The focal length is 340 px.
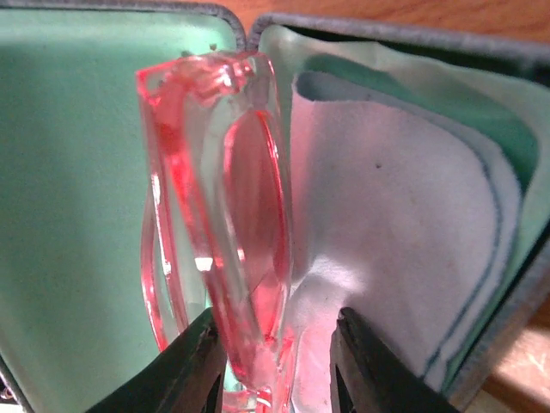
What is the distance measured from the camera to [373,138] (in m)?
0.070

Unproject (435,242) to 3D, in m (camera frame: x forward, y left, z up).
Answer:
(0.062, -0.030, -0.007)

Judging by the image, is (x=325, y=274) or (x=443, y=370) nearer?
(x=443, y=370)

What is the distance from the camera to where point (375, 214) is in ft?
0.237

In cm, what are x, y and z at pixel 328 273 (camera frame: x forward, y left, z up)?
(9.1, -1.5, -1.9)

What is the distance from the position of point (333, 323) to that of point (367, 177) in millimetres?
47

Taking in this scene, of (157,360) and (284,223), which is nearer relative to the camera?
(157,360)

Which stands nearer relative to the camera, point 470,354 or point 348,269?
point 470,354

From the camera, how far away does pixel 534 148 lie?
1.90 inches

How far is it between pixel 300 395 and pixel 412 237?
3.64 inches

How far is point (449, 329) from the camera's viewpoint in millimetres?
65

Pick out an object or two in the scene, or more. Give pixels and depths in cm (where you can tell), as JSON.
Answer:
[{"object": "pale cloth", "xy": [387, 224], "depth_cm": 7.0}, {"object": "reddish-pink sunglasses", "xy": [249, 215]}]

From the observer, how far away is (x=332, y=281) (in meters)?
0.092

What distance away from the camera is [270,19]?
83 mm

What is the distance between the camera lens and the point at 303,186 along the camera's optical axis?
8.9cm

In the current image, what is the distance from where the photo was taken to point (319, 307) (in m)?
0.100

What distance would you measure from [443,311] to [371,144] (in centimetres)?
3.6
